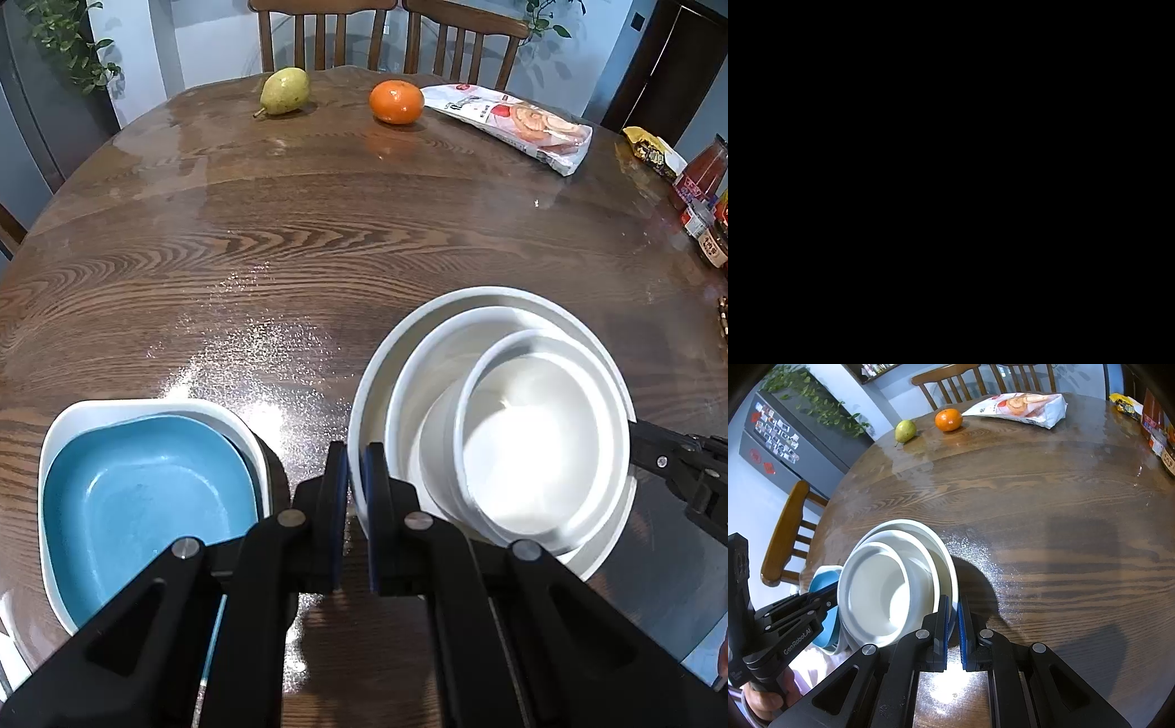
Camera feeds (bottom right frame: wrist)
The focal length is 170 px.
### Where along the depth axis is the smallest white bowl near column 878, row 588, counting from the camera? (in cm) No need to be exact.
About 16 cm.

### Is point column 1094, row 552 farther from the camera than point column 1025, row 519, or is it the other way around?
Point column 1025, row 519.

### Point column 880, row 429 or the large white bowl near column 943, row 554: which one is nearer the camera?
The large white bowl near column 943, row 554.

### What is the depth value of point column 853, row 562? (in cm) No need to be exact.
About 14 cm.

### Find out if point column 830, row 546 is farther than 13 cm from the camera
Yes.

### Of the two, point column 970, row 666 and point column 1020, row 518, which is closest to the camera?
Point column 970, row 666.

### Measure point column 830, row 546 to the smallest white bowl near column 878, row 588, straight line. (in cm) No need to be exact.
About 27 cm.

